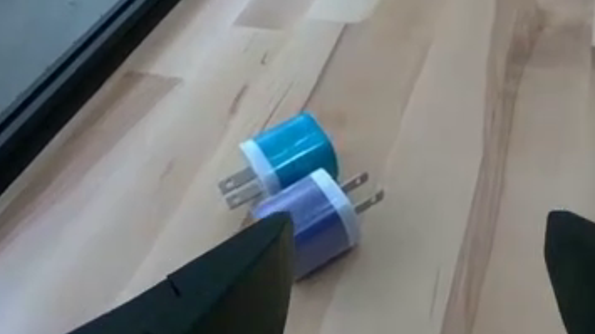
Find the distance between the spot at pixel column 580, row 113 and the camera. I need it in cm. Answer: The spot at pixel column 580, row 113 is at a depth of 24.7 cm.
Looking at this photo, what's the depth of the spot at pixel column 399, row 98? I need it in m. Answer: Looking through the camera, the spot at pixel column 399, row 98 is about 0.279 m away.
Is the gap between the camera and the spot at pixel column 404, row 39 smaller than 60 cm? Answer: Yes.
